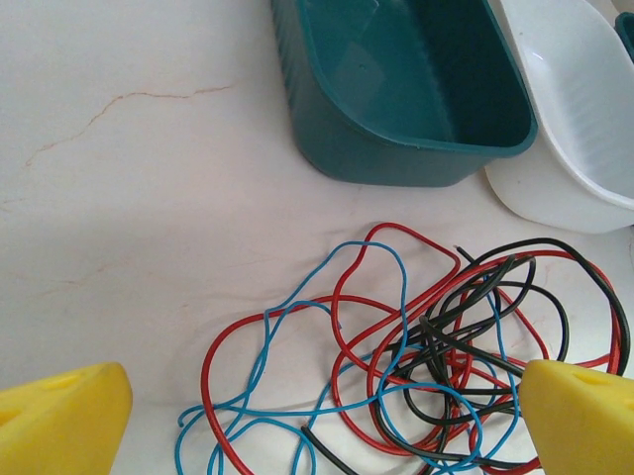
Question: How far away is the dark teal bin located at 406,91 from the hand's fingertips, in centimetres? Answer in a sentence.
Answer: The distance separating the dark teal bin located at 406,91 from the fingertips is 28.0 centimetres.

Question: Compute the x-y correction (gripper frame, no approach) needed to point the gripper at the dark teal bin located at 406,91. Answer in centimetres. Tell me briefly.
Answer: Move 6.9 centimetres to the right and 4.2 centimetres up.

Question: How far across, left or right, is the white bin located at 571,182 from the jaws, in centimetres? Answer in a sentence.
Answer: The lateral move that lines the hand up with the white bin located at 571,182 is 16.1 centimetres to the right.

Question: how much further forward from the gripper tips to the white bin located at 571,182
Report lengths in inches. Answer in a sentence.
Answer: Only counting the approach direction, the white bin located at 571,182 is forward of the fingertip plane by 6.8 inches.

